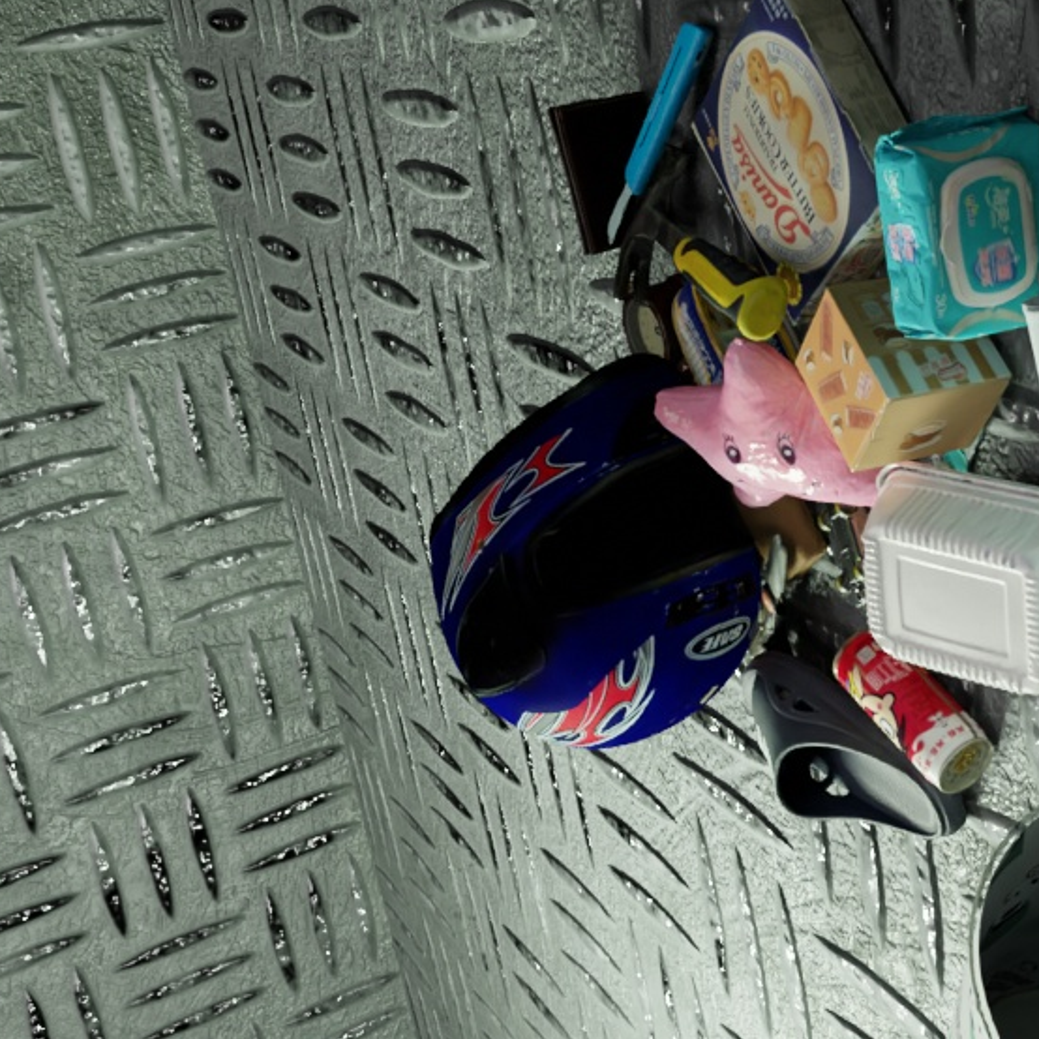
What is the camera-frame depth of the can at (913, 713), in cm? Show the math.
Opposite edges: (848, 639), (979, 781)
Actual size across the line of sight ≈ 14.2 cm
Size in pixels = √((979 − 848)² + (781 − 639)²) = 193 px
Focal length ≈ 1720 px
Distance from the camera = focal length × actual size ÷ size in pixels = 1720 × 14.2 ÷ 193 = 126.5 cm
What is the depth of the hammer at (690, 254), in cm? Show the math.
Opposite edges: (656, 175), (656, 351)
Actual size across the line of sight ≈ 12.8 cm
Size in pixels = 351 − 175 = 176 px
Distance from the camera = focal length × actual size ÷ size in pixels = 1720 × 12.8 ÷ 176 = 125.1 cm
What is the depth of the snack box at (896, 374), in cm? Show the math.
Opposite edges: (803, 336), (979, 435)
Actual size across the line of sight ≈ 12.9 cm
Size in pixels = √((979 − 803)² + (435 − 336)²) = 202 px
Distance from the camera = focal length × actual size ÷ size in pixels = 1720 × 12.9 ÷ 202 = 109.8 cm
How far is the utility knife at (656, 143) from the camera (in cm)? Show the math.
Opposite edges: (701, 23), (609, 245)
Actual size across the line of sight ≈ 18.6 cm
Size in pixels = √((701 − 609)² + (245 − 23)²) = 240 px
Distance from the camera = focal length × actual size ÷ size in pixels = 1720 × 18.6 ÷ 240 = 133.3 cm
